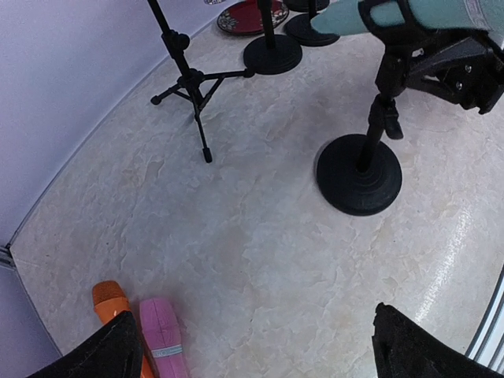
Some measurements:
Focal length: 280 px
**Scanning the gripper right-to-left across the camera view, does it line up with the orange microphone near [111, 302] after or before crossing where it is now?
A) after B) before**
A)

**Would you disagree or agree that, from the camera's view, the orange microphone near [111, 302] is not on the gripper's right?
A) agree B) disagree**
A)

